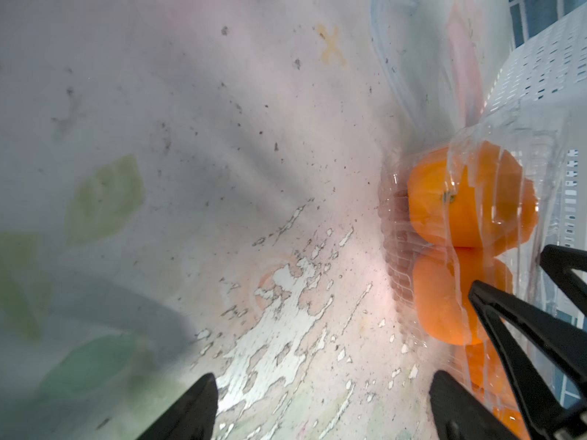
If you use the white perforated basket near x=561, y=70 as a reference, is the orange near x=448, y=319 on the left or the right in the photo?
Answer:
Left.
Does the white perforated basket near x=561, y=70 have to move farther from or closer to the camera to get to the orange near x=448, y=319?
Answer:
Closer.
